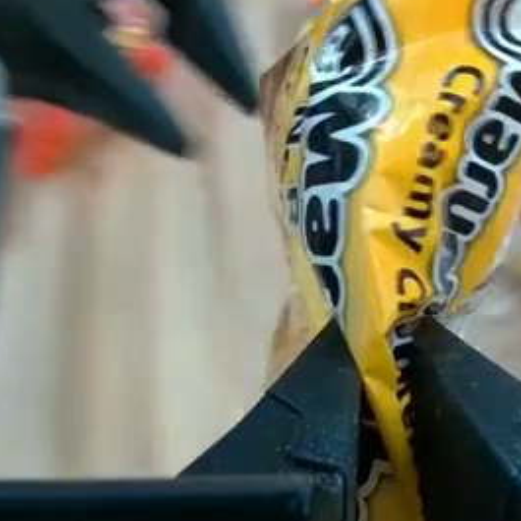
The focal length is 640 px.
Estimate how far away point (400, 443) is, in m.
0.087
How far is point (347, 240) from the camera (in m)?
0.094
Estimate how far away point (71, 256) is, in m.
0.425
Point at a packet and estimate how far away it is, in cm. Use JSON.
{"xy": [405, 85], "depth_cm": 9.7}
